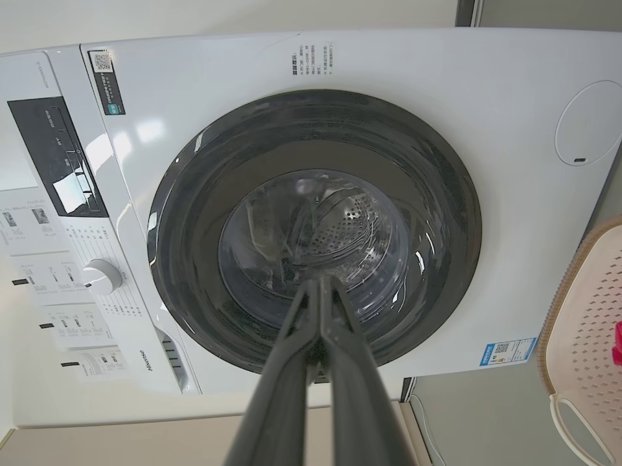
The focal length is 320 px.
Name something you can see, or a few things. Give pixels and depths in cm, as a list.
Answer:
- basket (589, 323): 42.7 cm

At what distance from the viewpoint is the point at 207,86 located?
0.372 meters

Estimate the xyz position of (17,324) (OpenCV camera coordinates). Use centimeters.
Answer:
(-89.0, 27.8, 94.1)

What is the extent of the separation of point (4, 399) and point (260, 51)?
146.7cm

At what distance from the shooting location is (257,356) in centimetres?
54.4

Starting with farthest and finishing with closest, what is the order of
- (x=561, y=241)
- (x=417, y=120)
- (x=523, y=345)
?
1. (x=523, y=345)
2. (x=561, y=241)
3. (x=417, y=120)

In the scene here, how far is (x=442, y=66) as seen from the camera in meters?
0.367

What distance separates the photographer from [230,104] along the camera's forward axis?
0.382 meters

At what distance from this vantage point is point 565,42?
35.6 cm

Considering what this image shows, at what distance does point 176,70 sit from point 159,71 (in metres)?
0.020

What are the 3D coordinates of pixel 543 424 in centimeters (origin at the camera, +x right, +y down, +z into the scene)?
(50.1, 41.5, 65.6)

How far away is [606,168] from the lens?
0.432 metres

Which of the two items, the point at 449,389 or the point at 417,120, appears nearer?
the point at 417,120

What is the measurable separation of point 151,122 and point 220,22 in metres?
0.344

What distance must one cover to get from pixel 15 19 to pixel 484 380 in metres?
1.367

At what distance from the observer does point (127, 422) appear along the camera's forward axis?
1163 millimetres

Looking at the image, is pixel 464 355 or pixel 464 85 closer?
pixel 464 85

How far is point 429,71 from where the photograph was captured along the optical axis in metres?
0.369
